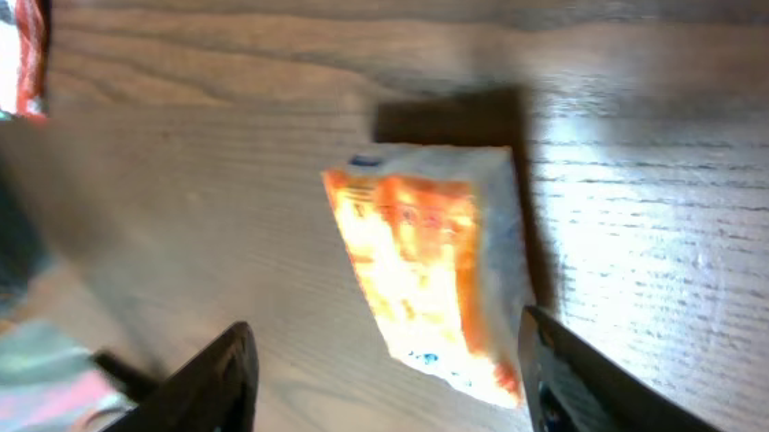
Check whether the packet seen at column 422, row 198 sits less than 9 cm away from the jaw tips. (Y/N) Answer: Y
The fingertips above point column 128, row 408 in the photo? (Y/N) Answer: Y
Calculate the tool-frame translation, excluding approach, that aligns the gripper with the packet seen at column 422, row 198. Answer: right by 1.2 cm / up by 2.2 cm
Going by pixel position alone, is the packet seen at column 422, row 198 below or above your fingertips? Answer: above
